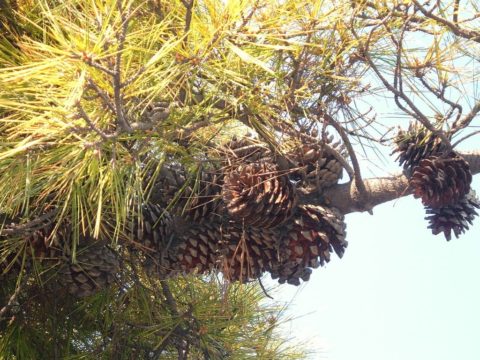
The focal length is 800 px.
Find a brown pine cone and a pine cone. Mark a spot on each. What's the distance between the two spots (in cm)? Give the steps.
Brown pine cone: at (259, 196), depth: about 80.5 cm
Pine cone: at (310, 242), depth: about 83.5 cm
Offset in the image plane: about 7.2 cm
Depth offset = 83.5 - 80.5 = 3.0 cm
Distance = sqrt(offset in the image plane^2 + depth offset^2) = sqrt(7.2^2 + 3.0^2) = 7.8 cm
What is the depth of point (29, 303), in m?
0.962
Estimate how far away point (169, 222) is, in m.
0.864
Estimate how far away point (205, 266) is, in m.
0.853
